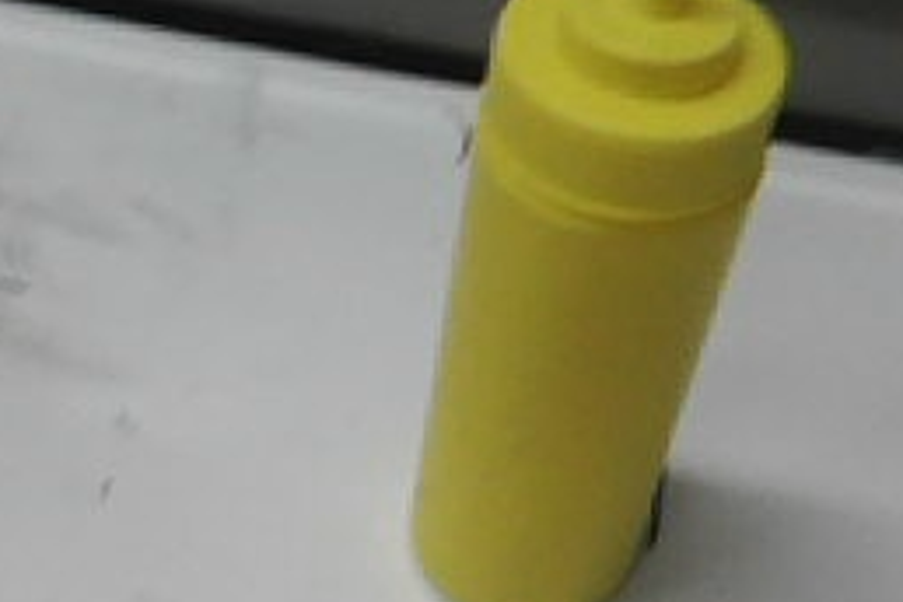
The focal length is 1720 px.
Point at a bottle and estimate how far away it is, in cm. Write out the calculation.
Pixel: (635, 82)
Opposite edges: (468, 202), (727, 278)
Apparent size = sqrt((727 - 468)**2 + (278 - 202)**2) = 270 px
Real size ~ 5.7 cm
Depth = focal length * real size / apparent size = 1720 * 5.7 / 270 = 36.3 cm
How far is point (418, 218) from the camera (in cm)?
56.3
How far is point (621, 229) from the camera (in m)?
0.342
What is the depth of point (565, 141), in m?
0.335
